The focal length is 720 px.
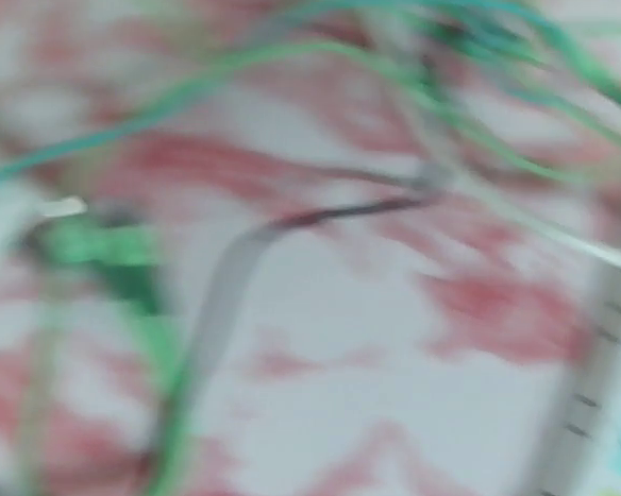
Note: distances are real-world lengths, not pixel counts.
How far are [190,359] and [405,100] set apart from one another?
4.96 inches

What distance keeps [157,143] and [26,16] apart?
0.066m

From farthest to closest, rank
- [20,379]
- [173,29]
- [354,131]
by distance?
[354,131] > [173,29] > [20,379]

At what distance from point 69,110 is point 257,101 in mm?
66

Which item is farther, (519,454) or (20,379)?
(519,454)

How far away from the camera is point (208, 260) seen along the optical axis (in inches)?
9.54

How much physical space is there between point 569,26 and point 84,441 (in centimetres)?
26.9

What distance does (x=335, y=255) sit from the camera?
0.258 m

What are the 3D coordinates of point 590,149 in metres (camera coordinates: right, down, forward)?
(0.126, -0.045, 0.304)

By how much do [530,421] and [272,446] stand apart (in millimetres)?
112

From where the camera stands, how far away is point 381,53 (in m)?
0.269

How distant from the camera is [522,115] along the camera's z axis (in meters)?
0.291

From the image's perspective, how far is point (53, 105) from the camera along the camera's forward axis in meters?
0.226

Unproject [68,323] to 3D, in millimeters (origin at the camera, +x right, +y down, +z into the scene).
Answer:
(-79, 24, 224)

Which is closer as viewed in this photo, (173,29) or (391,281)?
(173,29)

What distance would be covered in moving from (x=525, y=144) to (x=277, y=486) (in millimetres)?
170

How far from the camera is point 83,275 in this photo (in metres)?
0.227

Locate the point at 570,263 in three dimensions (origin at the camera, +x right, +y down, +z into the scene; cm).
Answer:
(11.2, 0.6, 29.6)

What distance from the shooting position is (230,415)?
0.792 feet

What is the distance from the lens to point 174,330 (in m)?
0.236

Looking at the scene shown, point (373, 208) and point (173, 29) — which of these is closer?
point (173, 29)

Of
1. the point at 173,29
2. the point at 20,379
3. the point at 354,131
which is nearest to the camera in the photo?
the point at 20,379

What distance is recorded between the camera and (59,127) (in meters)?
0.227
